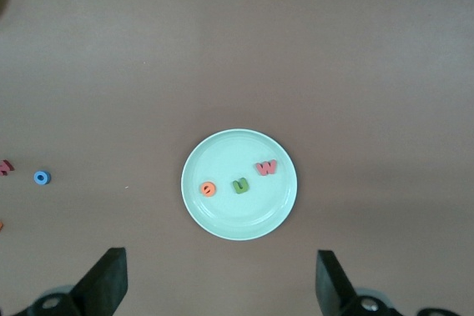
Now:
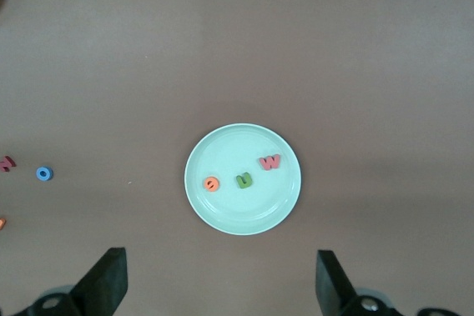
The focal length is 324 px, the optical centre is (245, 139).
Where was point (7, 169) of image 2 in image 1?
[5, 173]
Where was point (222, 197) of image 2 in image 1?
[218, 202]
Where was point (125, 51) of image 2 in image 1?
[124, 56]
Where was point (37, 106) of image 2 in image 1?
[35, 110]
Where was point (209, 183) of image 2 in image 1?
[205, 188]
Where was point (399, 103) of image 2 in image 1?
[394, 110]
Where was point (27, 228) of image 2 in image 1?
[24, 232]
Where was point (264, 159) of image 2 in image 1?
[261, 165]
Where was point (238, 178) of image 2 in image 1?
[234, 183]
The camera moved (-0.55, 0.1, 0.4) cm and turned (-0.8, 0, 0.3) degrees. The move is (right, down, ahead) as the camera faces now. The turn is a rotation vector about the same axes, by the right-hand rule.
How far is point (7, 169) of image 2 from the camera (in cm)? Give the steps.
Same point in image 1: (5, 173)
Lens distortion: small
With the camera's turn undone = (5, 173) rotated by (0.8, 0, -0.3) degrees = (6, 170)
Parallax in x = 6 - 7 = -1 px, too small to triangulate
Estimated depth ≈ 57.7 cm
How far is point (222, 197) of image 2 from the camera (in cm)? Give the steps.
Same point in image 1: (218, 202)
Lens distortion: small
With the camera's turn undone = (218, 202) rotated by (0.8, 0, -0.3) degrees = (218, 197)
Parallax in x = 218 - 222 = -4 px, too small to triangulate
Estimated depth ≈ 57.5 cm
